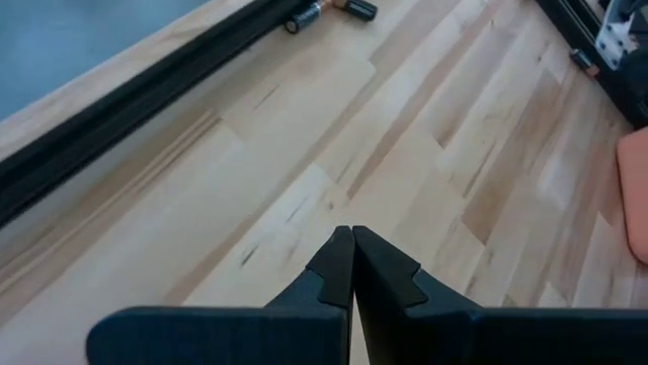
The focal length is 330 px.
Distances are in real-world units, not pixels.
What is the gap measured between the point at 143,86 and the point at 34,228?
98 mm

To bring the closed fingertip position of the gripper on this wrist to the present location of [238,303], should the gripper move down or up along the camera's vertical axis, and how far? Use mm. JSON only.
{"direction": "down", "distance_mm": 57}

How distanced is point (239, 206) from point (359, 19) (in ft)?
0.698

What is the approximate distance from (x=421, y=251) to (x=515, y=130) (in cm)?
20.8

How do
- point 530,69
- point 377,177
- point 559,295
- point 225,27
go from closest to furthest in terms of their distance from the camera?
1. point 225,27
2. point 377,177
3. point 559,295
4. point 530,69

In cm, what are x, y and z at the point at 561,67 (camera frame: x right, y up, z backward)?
(33.1, 16.6, -45.6)

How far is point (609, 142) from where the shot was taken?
465 millimetres

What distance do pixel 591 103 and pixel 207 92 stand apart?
529 millimetres

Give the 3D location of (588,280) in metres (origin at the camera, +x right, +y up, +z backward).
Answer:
(0.301, -0.109, -0.372)

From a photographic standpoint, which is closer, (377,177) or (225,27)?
(225,27)

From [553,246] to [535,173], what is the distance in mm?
83

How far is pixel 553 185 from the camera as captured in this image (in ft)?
1.262

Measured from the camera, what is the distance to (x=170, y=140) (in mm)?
214

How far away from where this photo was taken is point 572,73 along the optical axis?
1.526ft

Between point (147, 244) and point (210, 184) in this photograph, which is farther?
point (210, 184)

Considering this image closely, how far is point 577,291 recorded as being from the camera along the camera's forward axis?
1.179 feet

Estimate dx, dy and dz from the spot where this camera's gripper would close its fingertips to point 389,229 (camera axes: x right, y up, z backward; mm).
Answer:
(42, -18, -163)

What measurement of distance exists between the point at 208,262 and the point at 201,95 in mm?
115

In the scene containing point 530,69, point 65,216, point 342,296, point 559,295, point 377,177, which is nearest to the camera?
point 342,296

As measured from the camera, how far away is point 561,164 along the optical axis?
40.1 cm

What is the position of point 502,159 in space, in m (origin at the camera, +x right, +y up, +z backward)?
(0.192, 0.028, -0.355)

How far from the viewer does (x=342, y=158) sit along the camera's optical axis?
26.8cm

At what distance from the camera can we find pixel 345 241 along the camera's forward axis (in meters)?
0.091

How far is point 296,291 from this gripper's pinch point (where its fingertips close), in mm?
49

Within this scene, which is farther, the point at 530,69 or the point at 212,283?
the point at 530,69

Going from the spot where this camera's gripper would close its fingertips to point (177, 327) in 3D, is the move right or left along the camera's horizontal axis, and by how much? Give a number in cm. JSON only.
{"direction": "left", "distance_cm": 2.6}

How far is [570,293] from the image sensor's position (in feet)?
1.161
